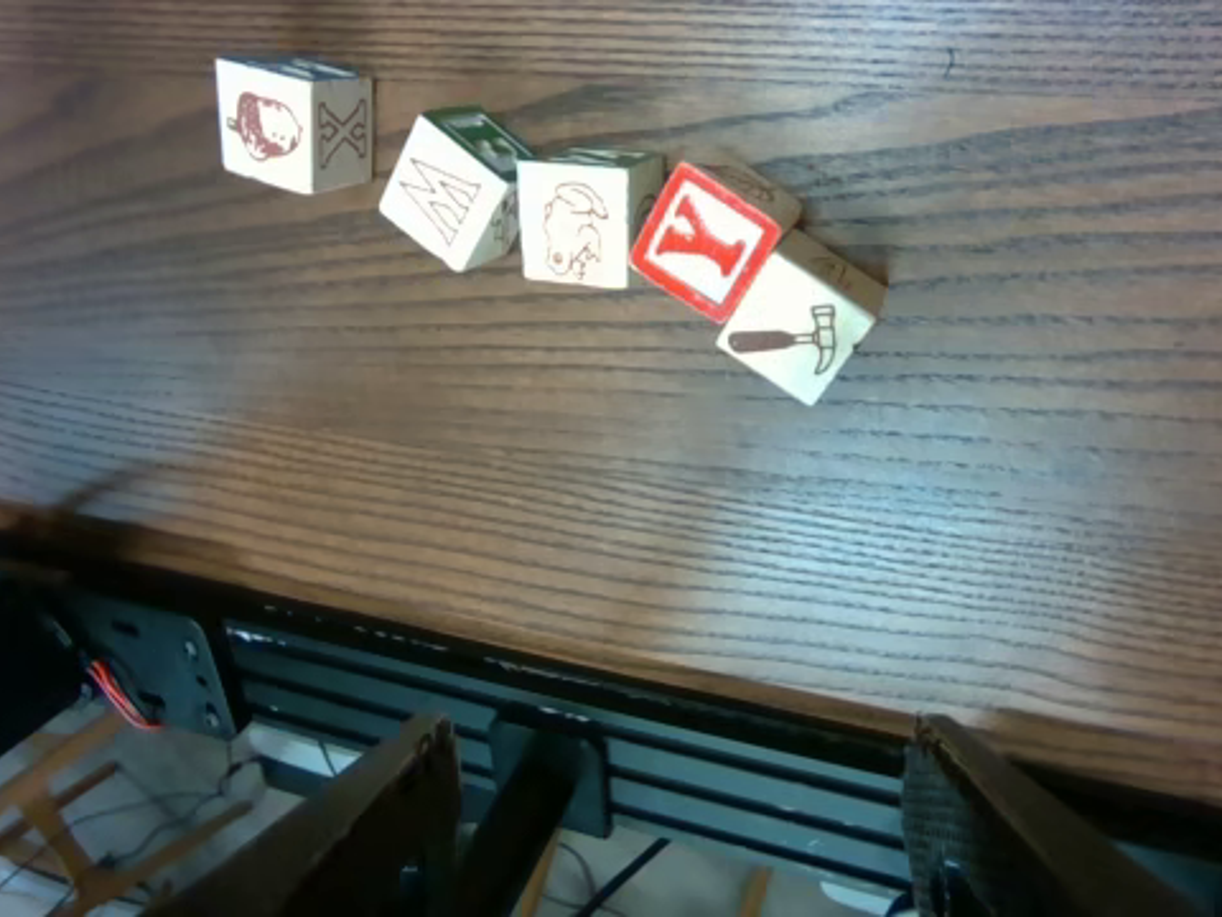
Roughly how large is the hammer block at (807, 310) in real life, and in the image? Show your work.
True span ~ 3.7 cm
Edge pixels: (764, 375), (842, 258)
Apparent span = sqrt((842 - 764)**2 + (375 - 258)**2) = 141 px
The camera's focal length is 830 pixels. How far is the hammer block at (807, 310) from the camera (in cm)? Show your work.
Depth = focal length * true span / apparent span = 830 * 3.7 / 141 = 21.8 cm
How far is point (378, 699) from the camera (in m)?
0.336
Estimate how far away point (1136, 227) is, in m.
0.199
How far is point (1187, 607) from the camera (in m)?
0.235
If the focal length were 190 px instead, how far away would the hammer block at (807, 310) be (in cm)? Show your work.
Depth = focal length * true span / apparent span = 190 * 3.7 / 141 = 5.0 cm
